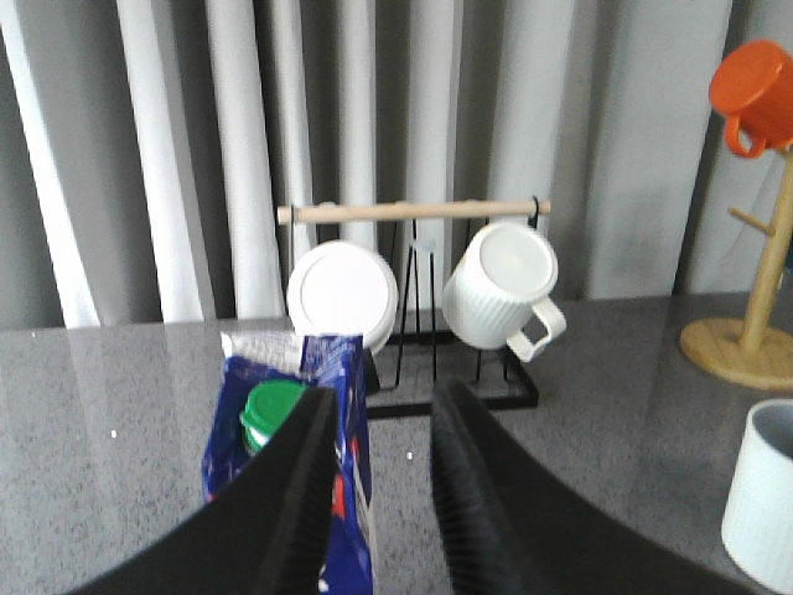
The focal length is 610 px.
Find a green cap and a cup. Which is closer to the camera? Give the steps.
Green cap: at (274, 397), depth ≈ 24.6 cm
Cup: at (499, 285), depth ≈ 49.3 cm
Depths: 24.6 < 49.3
Closer: green cap
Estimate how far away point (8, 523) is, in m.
0.43
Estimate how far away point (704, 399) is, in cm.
58.6
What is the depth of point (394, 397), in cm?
57.6
